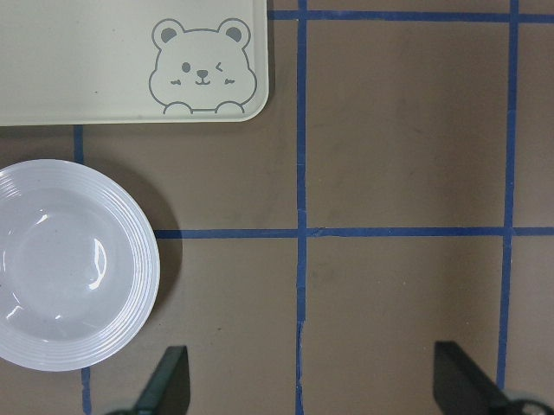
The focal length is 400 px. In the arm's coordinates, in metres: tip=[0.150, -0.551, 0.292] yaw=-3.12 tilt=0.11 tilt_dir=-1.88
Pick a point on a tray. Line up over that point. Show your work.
Tray: at (86, 69)
Spot straight below the gripper: (281, 256)
Error right in the picture ≈ -0.207 m
Error up in the picture ≈ 0.211 m
Picture right, in the arm's axes = (cos(yaw), sin(yaw)) = (cos(-3.12), sin(-3.12)) = (-1.000, -0.022)
Picture up, in the arm's axes = (-sin(yaw), cos(yaw)) = (0.022, -1.000)
Move = error right × picture right + error up × picture up = -0.207 × (-1.000, -0.022) + 0.211 × (0.022, -1.000) = (0.212, -0.206) m
New position = tip + move = (0.150, -0.551) + (0.212, -0.206) = (0.362, -0.757) m
Length of the move = √(0.212² + (-0.206)²) = 0.296 m
Lined up before the move (within 0.02 m)? 0.296 ≥ 0.02, so no
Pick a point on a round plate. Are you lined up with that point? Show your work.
Round plate: at (60, 264)
Spot straight below the gripper: (281, 256)
Error right in the picture ≈ -0.247 m
Error up in the picture ≈ -0.002 m
Picture right, in the arm's axes = (cos(yaw), sin(yaw)) = (cos(-3.12), sin(-3.12)) = (-1.000, -0.022)
Picture up, in the arm's axes = (-sin(yaw), cos(yaw)) = (0.022, -1.000)
Move = error right × picture right + error up × picture up = -0.247 × (-1.000, -0.022) + (-0.002) × (0.022, -1.000) = (0.247, 0.007) m
New position = tip + move = (0.150, -0.551) + (0.247, 0.007) = (0.397, -0.544) m
Length of the move = √(0.247² + 0.007²) = 0.247 m
Lined up (within 0.02 m)? 0.247 ≥ 0.02, so no
